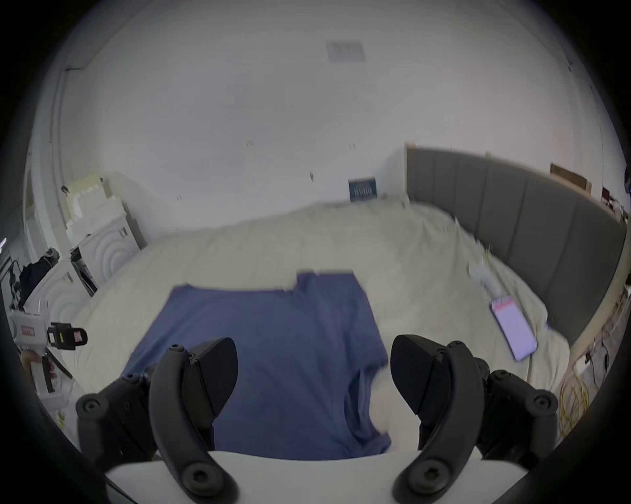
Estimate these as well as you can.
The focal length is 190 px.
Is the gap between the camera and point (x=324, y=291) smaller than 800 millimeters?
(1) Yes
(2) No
1
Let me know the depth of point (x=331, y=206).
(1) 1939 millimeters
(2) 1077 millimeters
2
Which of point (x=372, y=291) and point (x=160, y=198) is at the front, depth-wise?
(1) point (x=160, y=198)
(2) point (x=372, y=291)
2
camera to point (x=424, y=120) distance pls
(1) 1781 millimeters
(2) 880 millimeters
2
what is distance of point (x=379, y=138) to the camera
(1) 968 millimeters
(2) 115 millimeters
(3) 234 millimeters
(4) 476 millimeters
1
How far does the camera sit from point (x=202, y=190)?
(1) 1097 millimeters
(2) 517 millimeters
1
